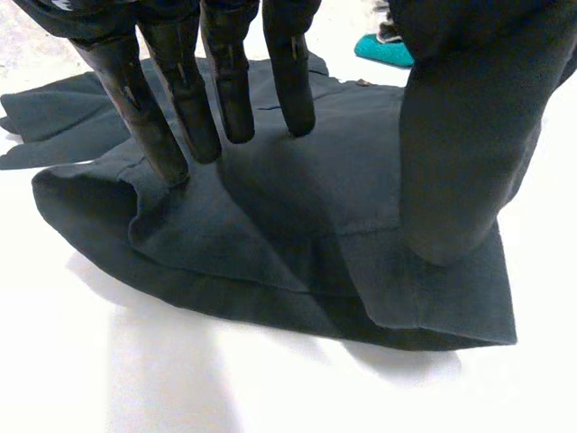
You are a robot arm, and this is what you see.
Q1. Which one is closer to the lens, the surface at (196, 349) or the surface at (23, 50), in this image?
A1. The surface at (196, 349).

Q2. how far between the surface at (47, 40) and the surface at (196, 349)
A2. Approximately 66.0 cm.

Q3. what depth is the surface at (365, 32) at
A3. Approximately 94.6 cm.

Q4. What distance is the surface at (325, 41) from the camera at?
A4. Approximately 88.9 cm.

